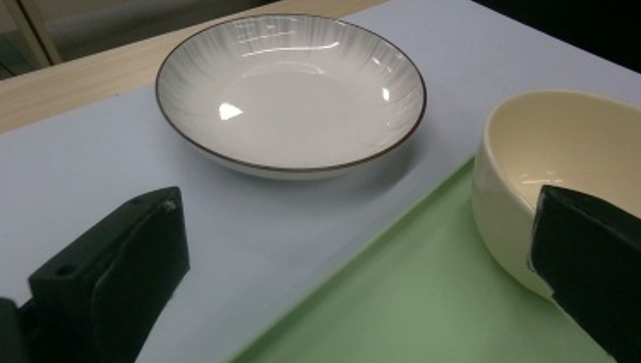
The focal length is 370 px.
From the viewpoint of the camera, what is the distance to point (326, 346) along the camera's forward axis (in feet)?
0.540

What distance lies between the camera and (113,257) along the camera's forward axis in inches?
2.52

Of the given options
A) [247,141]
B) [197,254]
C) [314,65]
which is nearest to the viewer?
[197,254]

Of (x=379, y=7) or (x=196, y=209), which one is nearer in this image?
(x=196, y=209)

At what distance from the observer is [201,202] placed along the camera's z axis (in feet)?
0.705

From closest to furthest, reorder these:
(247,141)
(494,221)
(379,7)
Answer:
1. (494,221)
2. (247,141)
3. (379,7)

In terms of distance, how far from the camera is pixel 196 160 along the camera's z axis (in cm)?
23.6

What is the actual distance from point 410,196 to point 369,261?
0.060 meters

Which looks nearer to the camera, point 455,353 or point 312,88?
point 455,353

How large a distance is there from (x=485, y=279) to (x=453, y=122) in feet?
0.435

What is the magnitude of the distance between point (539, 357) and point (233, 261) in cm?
15.2

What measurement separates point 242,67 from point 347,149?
0.378ft

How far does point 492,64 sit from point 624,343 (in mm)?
332

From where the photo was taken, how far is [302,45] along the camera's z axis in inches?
12.26

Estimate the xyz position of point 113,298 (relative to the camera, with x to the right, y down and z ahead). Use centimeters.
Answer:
(-3.6, 2.0, 6.4)

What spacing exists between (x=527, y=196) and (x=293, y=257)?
146mm

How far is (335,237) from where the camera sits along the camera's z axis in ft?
0.682

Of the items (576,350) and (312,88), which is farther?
(312,88)

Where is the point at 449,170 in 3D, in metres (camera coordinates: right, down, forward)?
(0.087, -0.008, 0.249)

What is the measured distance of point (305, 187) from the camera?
229 millimetres

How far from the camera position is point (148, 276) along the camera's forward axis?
7.5cm

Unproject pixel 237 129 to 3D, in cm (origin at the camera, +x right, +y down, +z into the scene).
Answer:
(-5.7, -3.6, 25.3)

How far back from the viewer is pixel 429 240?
0.675 feet
